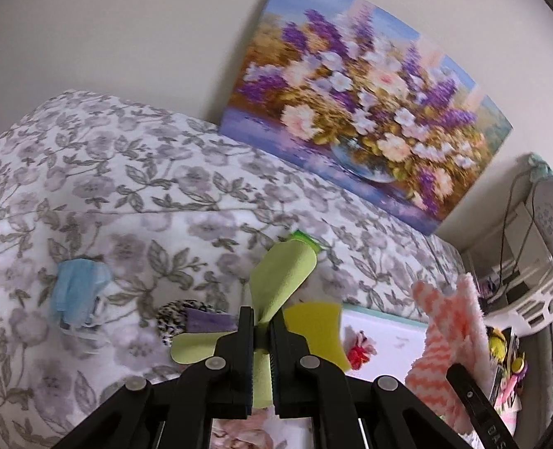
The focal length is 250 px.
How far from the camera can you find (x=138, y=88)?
0.498 meters

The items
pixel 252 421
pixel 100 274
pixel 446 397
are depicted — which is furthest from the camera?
pixel 100 274

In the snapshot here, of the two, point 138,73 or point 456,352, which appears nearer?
point 456,352

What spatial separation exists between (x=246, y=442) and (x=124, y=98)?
2.365ft

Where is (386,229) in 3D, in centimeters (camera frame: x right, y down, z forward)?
(25.1, 0.7, 54.1)

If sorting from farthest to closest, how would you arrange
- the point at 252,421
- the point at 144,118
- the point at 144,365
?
the point at 144,118 > the point at 144,365 > the point at 252,421

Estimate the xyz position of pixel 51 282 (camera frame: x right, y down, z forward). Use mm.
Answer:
(-276, 65, 215)

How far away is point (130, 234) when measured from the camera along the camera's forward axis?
30.4 cm

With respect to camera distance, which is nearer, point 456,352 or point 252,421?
point 456,352

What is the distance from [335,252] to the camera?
0.430 metres

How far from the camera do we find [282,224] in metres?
0.416

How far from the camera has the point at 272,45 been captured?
0.396 metres

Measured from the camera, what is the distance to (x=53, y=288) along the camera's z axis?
21.3cm

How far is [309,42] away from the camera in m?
0.385

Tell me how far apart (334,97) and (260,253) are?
13.17 inches

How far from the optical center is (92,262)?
0.243m

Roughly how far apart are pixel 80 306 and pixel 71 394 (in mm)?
104

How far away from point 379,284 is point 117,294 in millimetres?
419

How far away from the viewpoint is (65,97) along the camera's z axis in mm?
435

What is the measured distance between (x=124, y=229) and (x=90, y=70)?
53.9cm

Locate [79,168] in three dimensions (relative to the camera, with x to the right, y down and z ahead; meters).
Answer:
(-0.333, -0.106, 0.331)

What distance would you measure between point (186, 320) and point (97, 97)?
0.613 m

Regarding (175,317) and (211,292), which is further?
(211,292)
